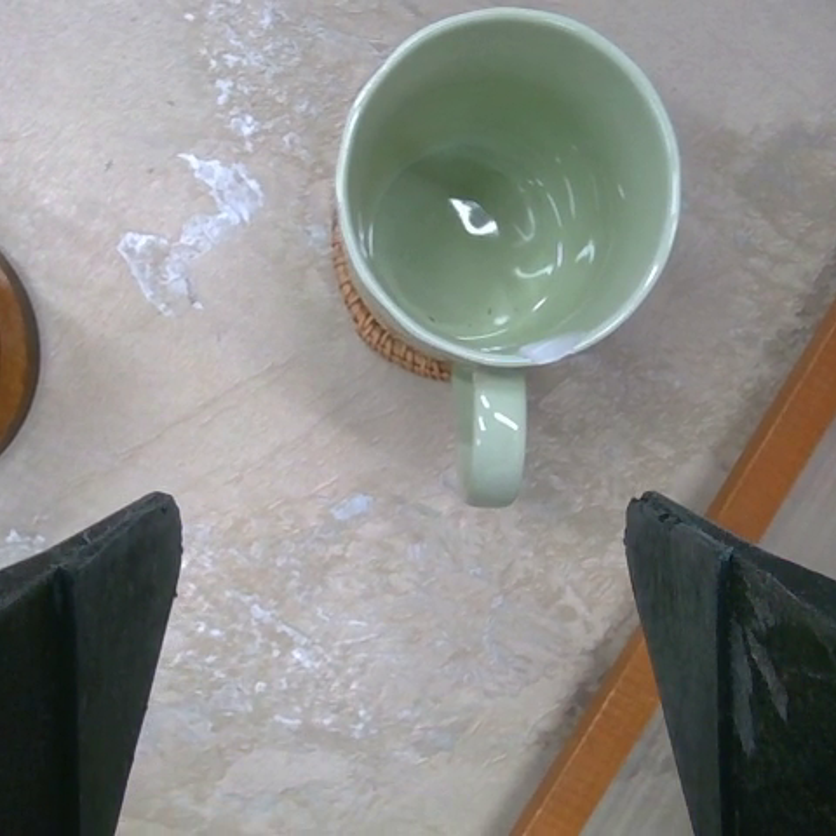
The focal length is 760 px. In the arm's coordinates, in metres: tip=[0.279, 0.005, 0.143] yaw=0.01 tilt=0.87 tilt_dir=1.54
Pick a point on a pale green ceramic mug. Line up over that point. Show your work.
Pale green ceramic mug: at (507, 173)
Going straight down, the gripper lands at: (388, 462)
Gap right in the picture ≈ 0.042 m
Gap up in the picture ≈ 0.105 m
Picture right, in the arm's axes = (cos(yaw), sin(yaw)) = (cos(0.01), sin(0.01)) = (1.000, 0.010)
Picture up, in the arm's axes = (-sin(yaw), cos(yaw)) = (-0.010, 1.000)
Move = gap right * picture right + gap up * picture up = 0.042 * (1.000, 0.010) + 0.105 * (-0.010, 1.000) = (0.041, 0.105) m
New position = tip + move = (0.279, 0.005) + (0.041, 0.105) = (0.320, 0.110) m
Distance to move = sqrt(0.041^2 + 0.105^2) = 0.113 m
Lined up before the move (within 0.02 m)? 0.113 >= 0.02, so no
